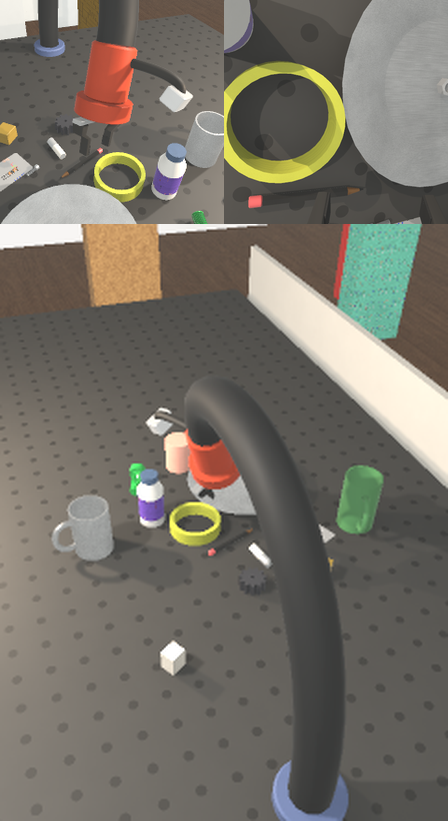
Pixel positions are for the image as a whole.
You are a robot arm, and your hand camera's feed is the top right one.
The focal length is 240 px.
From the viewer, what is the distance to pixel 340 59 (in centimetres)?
20.1

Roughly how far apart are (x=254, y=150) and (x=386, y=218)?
16.0 centimetres

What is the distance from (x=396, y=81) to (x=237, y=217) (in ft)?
0.596

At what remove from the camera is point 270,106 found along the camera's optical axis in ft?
0.637

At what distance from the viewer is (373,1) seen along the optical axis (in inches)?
7.02

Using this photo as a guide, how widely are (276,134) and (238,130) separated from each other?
1.09 inches

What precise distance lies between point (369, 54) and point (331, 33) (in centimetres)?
3.6

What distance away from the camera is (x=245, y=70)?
18.3 centimetres

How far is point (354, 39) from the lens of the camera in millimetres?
181

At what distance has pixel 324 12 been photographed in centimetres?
18.9

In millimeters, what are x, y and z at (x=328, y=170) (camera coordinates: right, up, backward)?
(-6, -55, -223)

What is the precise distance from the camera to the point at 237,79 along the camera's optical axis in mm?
161

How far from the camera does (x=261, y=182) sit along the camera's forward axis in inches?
8.14

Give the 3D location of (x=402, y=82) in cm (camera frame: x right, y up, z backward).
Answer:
(6.3, 2.8, -21.9)
